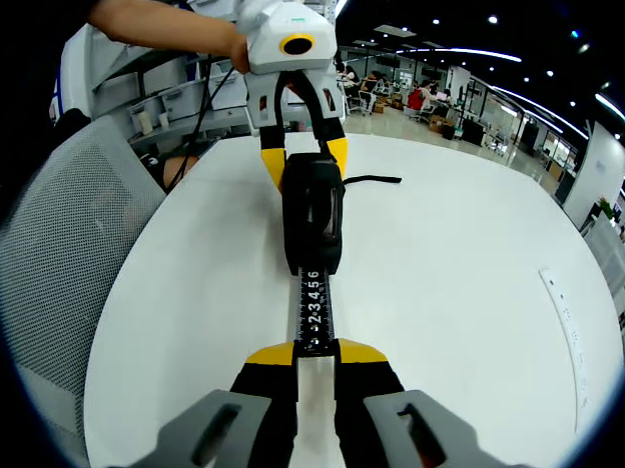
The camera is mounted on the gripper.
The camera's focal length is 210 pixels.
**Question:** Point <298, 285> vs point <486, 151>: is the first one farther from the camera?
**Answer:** No.

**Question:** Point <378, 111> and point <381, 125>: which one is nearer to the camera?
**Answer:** Point <381, 125>.

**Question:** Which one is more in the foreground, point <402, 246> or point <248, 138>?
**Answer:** Point <402, 246>.

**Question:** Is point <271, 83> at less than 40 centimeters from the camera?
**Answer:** Yes.

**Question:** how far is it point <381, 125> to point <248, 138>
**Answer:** Roughly 350.3 centimeters.

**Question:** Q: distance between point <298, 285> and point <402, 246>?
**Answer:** Roughly 12.2 centimeters.

